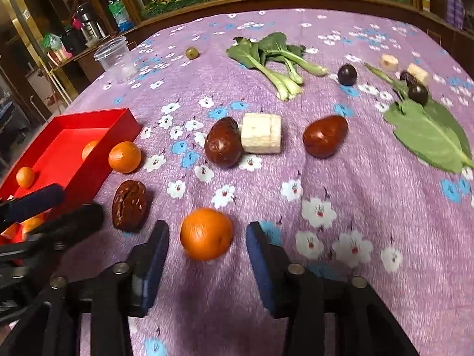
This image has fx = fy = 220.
Comparing the small green fruit @ 192,52 with the red tray @ 53,156, the nearer to the camera is the red tray.
A grasp on the orange @ 206,233 requires a jaw opening of about 0.032 metres.
The Euclidean distance from the red tray @ 53,156 to the orange @ 206,233 measures 0.320 metres.
